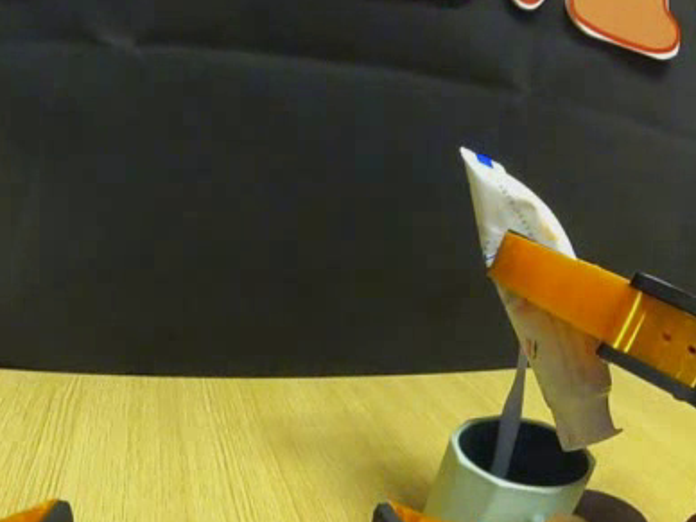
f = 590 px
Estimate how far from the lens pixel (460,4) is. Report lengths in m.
Somewhere near 0.47 m.
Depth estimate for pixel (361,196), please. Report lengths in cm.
Approximately 52 cm.
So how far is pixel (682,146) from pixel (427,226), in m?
approx 0.37 m
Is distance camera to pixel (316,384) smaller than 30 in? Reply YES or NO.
YES
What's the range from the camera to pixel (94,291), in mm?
It's 483 mm away.
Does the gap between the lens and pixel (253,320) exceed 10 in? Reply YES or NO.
YES
